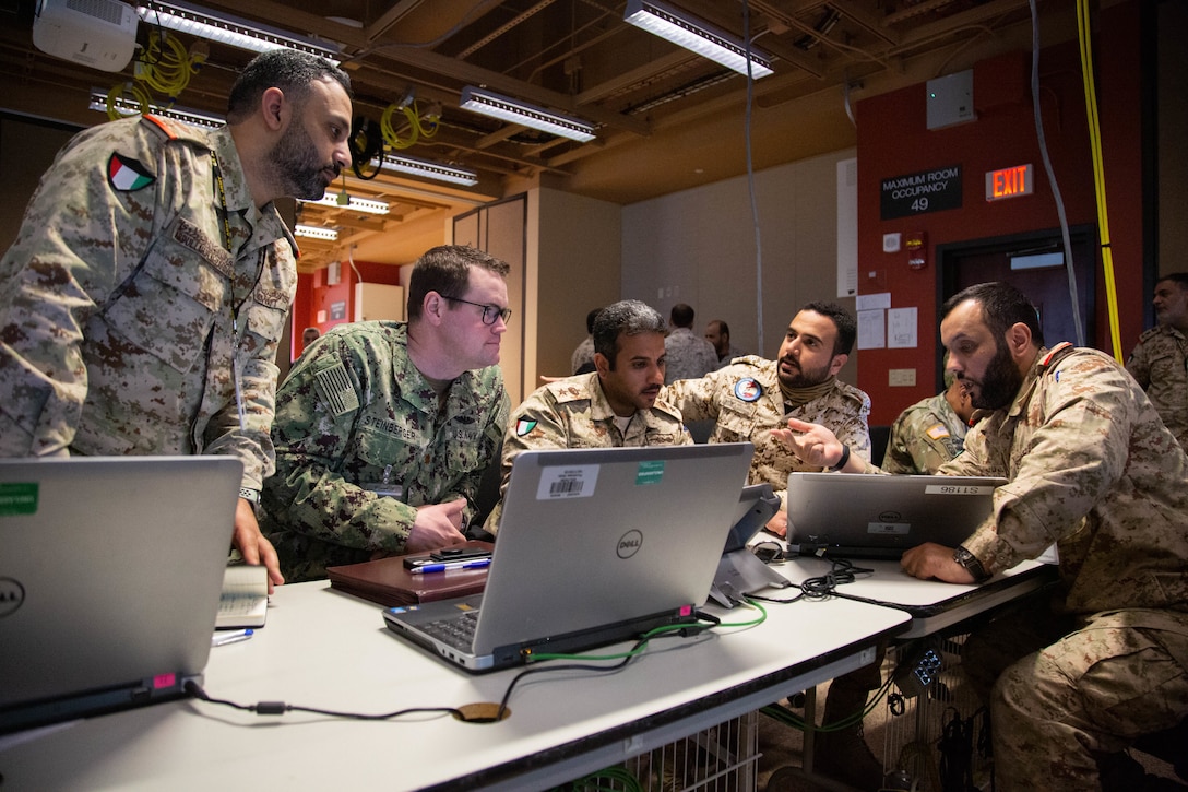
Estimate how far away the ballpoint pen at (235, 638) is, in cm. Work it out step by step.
Edge pixels: (212, 639), (253, 634)
True span across the line of sight: about 6.1 cm
Span in the image = sqrt((253 - 212)^2 + (639 - 634)^2) = 41 px
Focal length: about 750 px
Depth = focal length * true span / span in the image = 750 * 6.1 / 41 = 111.6 cm
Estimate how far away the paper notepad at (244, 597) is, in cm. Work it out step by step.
Edge pixels: (241, 564), (241, 628)
True span across the line of sight: about 10.2 cm
Span in the image = 628 - 564 = 64 px
Depth = focal length * true span / span in the image = 750 * 10.2 / 64 = 119.5 cm
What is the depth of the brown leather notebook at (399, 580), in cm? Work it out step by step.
Edge pixels: (329, 580), (493, 548)
True span across the line of sight: about 29.1 cm
Span in the image = sqrt((493 - 329)^2 + (580 - 548)^2) = 167 px
Depth = focal length * true span / span in the image = 750 * 29.1 / 167 = 130.7 cm
